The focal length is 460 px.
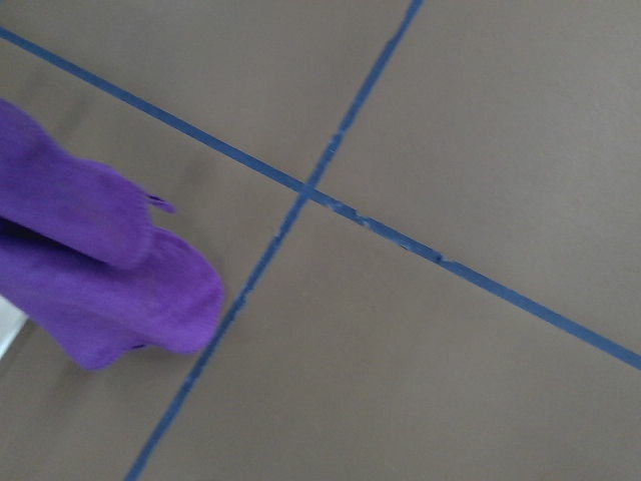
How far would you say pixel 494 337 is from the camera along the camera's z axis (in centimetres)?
36.7

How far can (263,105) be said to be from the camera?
0.430 metres

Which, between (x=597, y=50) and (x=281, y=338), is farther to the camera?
(x=597, y=50)

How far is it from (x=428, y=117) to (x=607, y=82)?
0.518ft

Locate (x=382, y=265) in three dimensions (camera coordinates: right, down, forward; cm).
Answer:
(5.1, 2.2, 38.8)

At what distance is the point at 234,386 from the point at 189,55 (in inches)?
12.28

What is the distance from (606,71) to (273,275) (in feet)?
1.120

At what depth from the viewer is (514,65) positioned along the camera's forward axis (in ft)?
1.363

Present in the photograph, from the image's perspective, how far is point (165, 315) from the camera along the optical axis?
1.099ft

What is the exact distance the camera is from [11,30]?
47.7cm

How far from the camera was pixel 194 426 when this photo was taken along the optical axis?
37.4cm

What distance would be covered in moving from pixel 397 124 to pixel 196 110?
187 mm

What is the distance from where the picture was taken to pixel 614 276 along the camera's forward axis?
368mm

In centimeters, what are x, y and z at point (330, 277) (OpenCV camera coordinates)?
(0.7, 3.2, 38.9)

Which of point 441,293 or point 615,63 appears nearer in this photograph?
point 441,293

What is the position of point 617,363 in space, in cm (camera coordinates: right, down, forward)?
(22.7, 9.5, 35.5)

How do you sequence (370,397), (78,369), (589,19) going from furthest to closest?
1. (589,19)
2. (78,369)
3. (370,397)

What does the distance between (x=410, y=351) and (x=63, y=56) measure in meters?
0.437

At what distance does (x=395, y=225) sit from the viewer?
39.4cm

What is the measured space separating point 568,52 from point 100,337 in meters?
0.457

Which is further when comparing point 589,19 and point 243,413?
point 589,19

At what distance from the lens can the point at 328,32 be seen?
0.441 meters

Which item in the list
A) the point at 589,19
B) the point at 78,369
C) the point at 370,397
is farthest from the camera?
the point at 589,19
